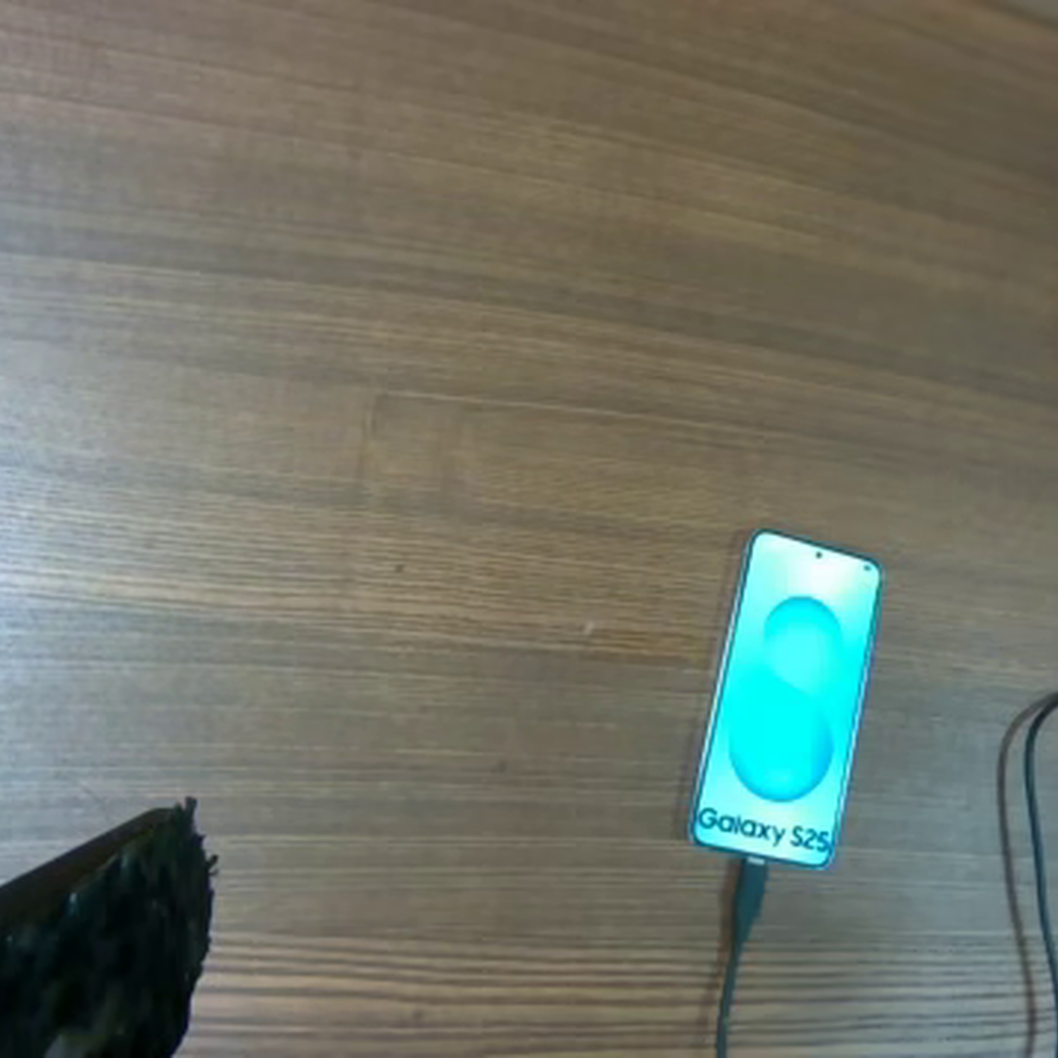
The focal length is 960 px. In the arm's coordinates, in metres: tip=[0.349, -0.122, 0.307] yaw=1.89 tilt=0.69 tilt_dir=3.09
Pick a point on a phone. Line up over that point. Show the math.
Phone: at (803, 627)
Going straight down, the gripper lands at: (448, 741)
Error right in the picture ≈ 0.159 m
Error up in the picture ≈ 0.052 m
Picture right, in the arm's axes = (cos(yaw), sin(yaw)) = (cos(1.89), sin(1.89)) = (-0.314, 0.949)
Picture up, in the arm's axes = (-sin(yaw), cos(yaw)) = (-0.949, -0.314)
Move = error right * picture right + error up * picture up = 0.159 * (-0.314, 0.949) + 0.052 * (-0.949, -0.314) = (-0.099, 0.135) m
Goal = tip + move = (0.349, -0.122) + (-0.099, 0.135) = (0.250, 0.013) m
Distance to move = sqrt((-0.099)^2 + 0.135^2) = 0.167 m
Lined up before the move (within 0.02 m)? 0.167 >= 0.02, so no
